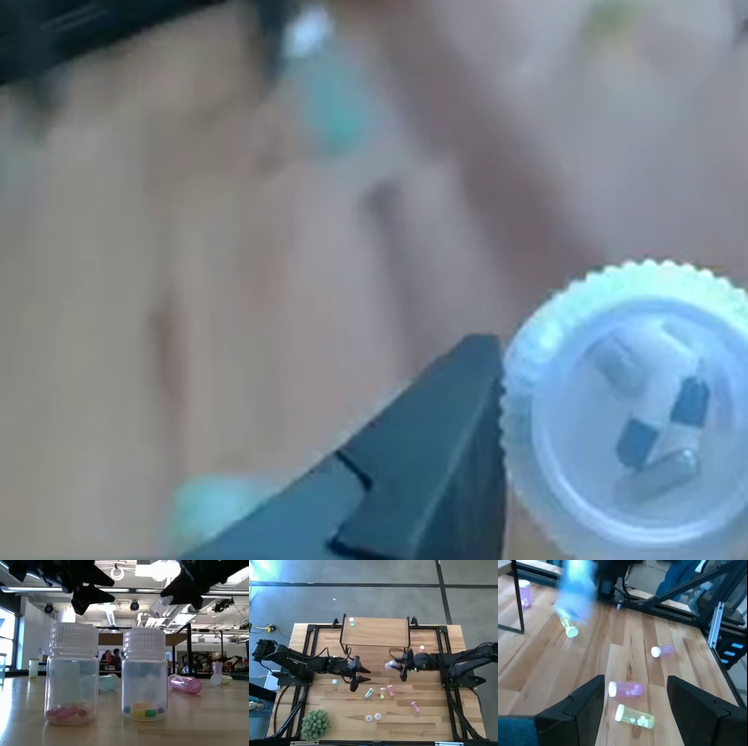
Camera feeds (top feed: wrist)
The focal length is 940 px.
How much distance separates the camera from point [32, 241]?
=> 0.509 m
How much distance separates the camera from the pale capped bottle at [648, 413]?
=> 0.089 m
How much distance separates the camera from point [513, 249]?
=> 0.388 m
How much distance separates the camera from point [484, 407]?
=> 0.085 m
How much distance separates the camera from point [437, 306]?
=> 0.383 m
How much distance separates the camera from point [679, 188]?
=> 0.375 m
